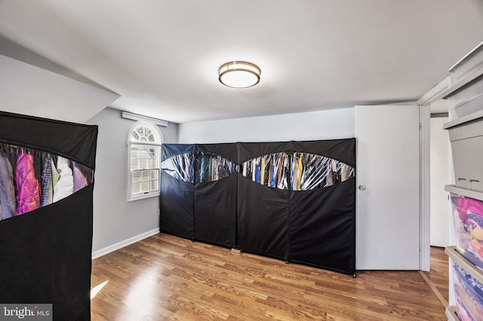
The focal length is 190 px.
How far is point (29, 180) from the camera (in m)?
0.972
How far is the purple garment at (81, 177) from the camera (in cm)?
120.6
